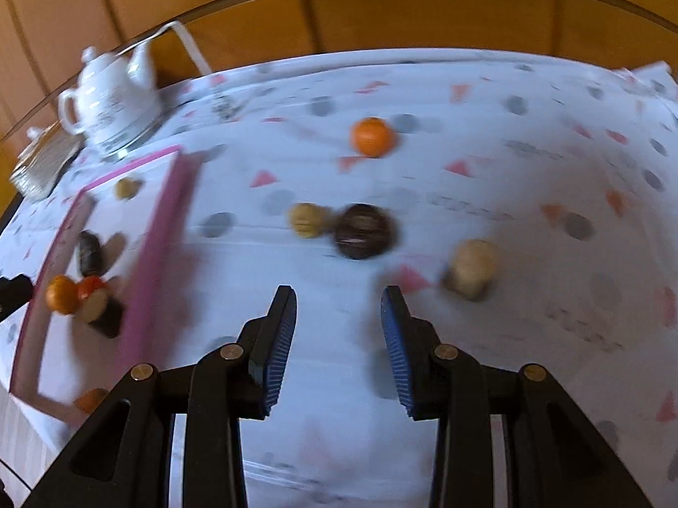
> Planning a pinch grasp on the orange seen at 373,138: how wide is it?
0.039 m
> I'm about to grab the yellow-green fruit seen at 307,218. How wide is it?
0.029 m
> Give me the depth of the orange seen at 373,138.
0.271 m
